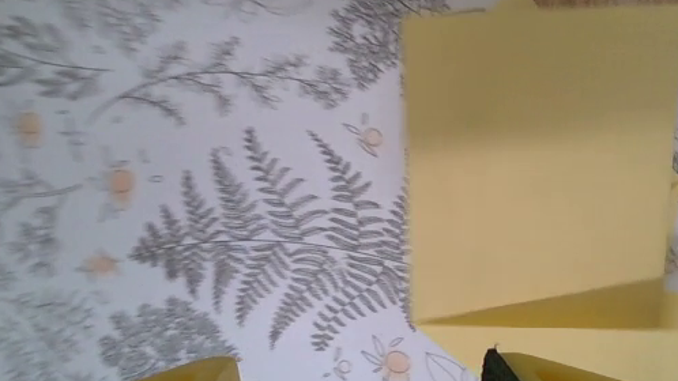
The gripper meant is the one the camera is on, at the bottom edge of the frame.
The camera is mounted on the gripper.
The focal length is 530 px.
Looking at the image, how far left or right of the fingertips is the paper @ (539, 162)?
a) 68 mm right b) 68 mm left
Answer: a
Along the approach axis only, how far from the fingertips to the paper @ (539, 162)?
a) 74 mm b) 263 mm c) 113 mm d) 173 mm
Answer: c
